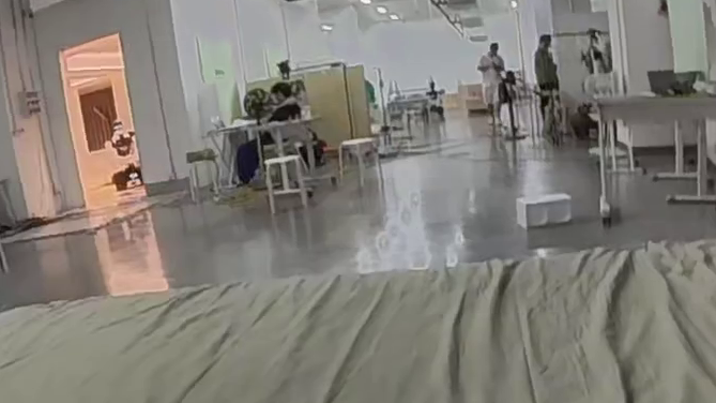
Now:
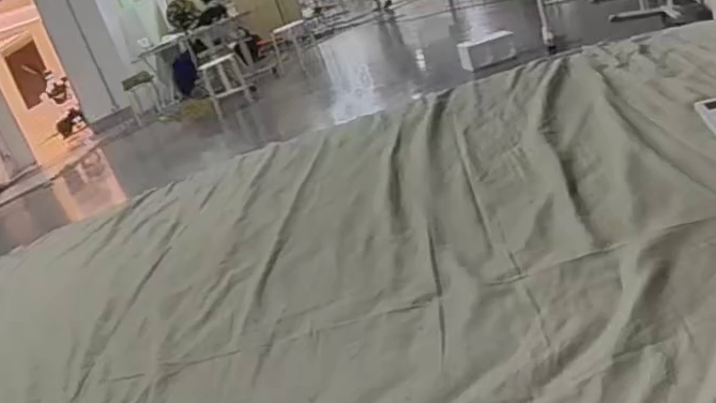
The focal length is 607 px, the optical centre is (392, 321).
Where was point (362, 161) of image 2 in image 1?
[423, 320]
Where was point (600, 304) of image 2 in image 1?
out of view
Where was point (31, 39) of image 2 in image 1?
[110, 85]
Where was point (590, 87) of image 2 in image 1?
[654, 292]
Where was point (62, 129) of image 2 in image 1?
[117, 180]
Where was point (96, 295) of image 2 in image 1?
[137, 387]
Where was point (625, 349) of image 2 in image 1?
out of view
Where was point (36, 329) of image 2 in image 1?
out of view
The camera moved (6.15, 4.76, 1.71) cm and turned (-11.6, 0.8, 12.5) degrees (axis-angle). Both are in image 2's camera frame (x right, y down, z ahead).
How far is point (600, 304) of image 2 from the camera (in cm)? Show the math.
Same point in image 1: out of view, so can't triangulate
Estimated depth: about 46.0 cm
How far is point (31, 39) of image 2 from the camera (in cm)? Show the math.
Same point in image 1: (110, 85)
Lens distortion: too large to triangulate
Estimated depth: about 594.7 cm
